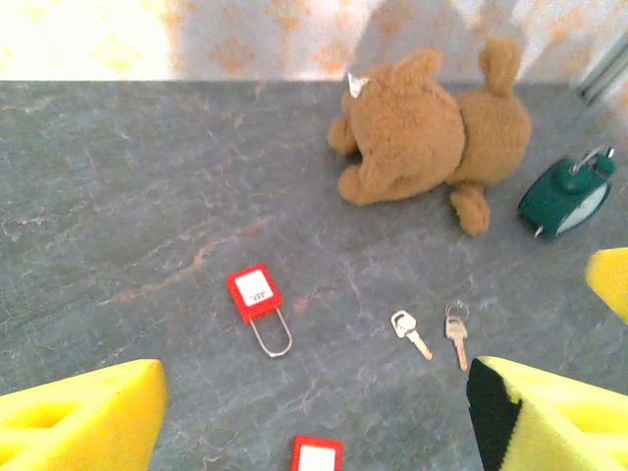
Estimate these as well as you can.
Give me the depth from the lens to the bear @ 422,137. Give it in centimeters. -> roughly 37.3 cm
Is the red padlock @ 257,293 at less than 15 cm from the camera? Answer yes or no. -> no
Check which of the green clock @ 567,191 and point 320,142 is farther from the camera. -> point 320,142
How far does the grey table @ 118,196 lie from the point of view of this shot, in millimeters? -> roughly 412 mm
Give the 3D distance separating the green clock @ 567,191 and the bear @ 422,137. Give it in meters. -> roughly 0.187 m
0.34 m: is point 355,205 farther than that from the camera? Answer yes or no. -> yes
